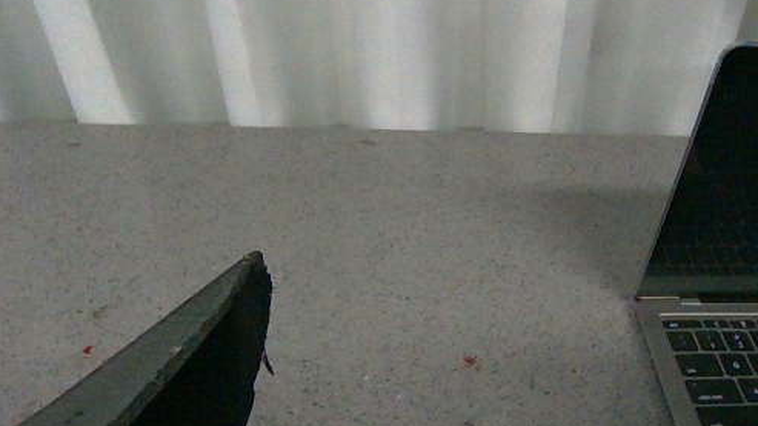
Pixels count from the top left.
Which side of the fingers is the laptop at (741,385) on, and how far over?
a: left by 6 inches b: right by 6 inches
b: right by 6 inches
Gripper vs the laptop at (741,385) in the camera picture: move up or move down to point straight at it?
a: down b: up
a: down
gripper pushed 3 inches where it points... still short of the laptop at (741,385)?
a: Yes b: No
a: Yes
